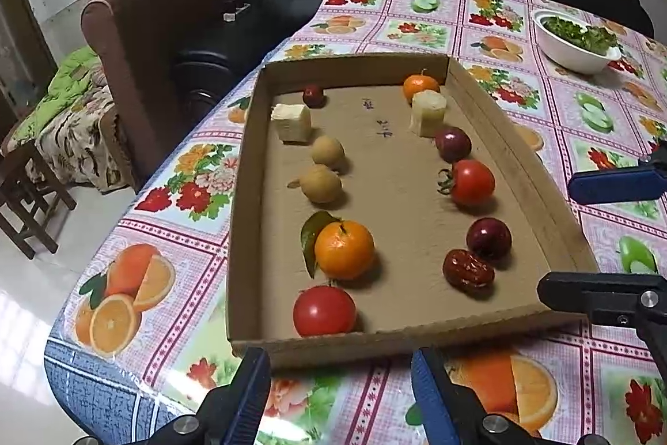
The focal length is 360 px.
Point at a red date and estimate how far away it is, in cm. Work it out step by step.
Pixel: (467, 271)
Edges: (456, 289), (477, 259)
Apparent span = √((477 - 456)² + (289 - 259)²) = 37 px
Actual span ≈ 2.1 cm
Distance from the camera = focal length · actual span / apparent span = 360 · 2.1 / 37 = 20.4 cm
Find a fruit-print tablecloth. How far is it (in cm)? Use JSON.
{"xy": [156, 284], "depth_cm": 22.2}
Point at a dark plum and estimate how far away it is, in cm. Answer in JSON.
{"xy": [489, 238], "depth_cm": 19.9}
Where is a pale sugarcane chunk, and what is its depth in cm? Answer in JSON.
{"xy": [292, 123], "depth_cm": 27.3}
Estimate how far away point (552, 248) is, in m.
0.21
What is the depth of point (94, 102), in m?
1.34
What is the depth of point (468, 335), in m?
0.16
